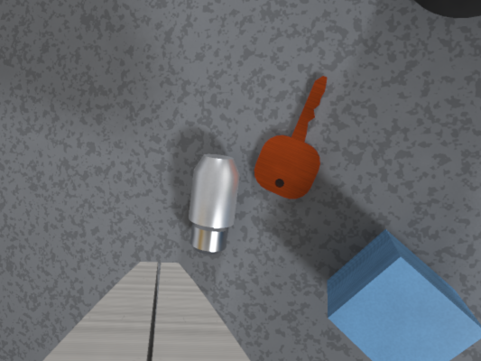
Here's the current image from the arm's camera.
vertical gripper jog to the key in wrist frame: Up by 0.02 m.
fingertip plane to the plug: 0.05 m.
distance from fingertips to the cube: 0.08 m.
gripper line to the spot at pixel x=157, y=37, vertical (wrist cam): Up by 0.07 m.
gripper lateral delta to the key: Right by 0.06 m.
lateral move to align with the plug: Right by 0.02 m.
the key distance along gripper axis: 0.06 m.
